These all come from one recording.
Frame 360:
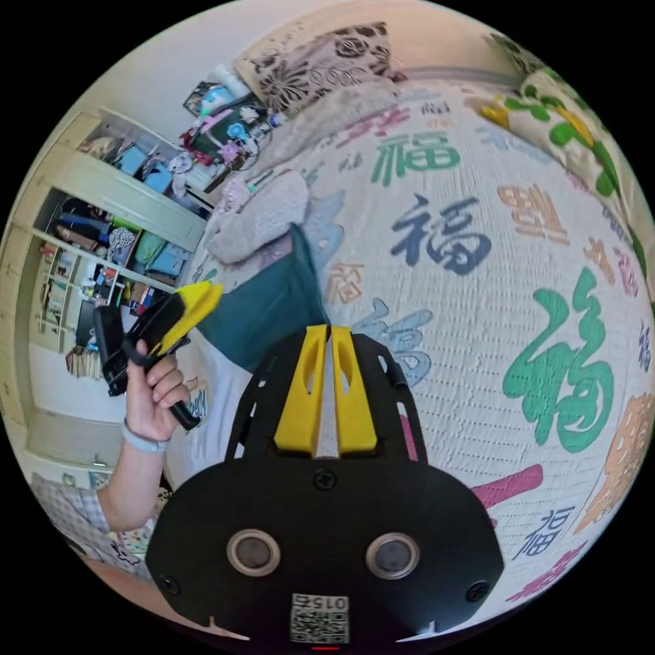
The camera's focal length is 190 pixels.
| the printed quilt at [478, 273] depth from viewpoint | 14.5 centimetres |
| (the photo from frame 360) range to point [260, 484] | 4.2 centimetres |
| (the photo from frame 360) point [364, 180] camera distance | 25.7 centimetres |
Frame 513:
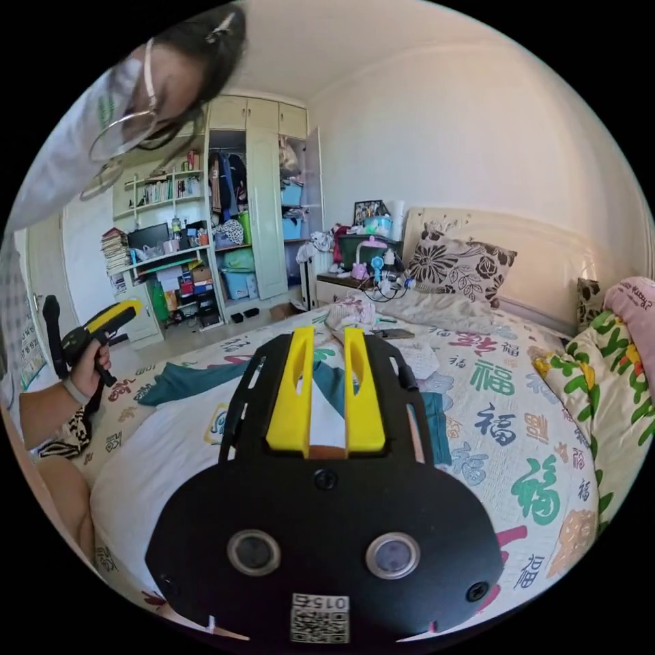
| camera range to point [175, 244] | 157.0 centimetres |
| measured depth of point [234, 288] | 222.2 centimetres |
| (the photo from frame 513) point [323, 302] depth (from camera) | 172.0 centimetres |
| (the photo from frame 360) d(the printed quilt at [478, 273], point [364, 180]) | 23.9 centimetres |
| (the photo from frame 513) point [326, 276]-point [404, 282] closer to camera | Point [404, 282] |
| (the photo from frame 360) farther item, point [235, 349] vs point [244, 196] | Point [244, 196] |
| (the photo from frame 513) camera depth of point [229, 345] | 71.2 centimetres |
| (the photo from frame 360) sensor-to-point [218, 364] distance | 32.8 centimetres |
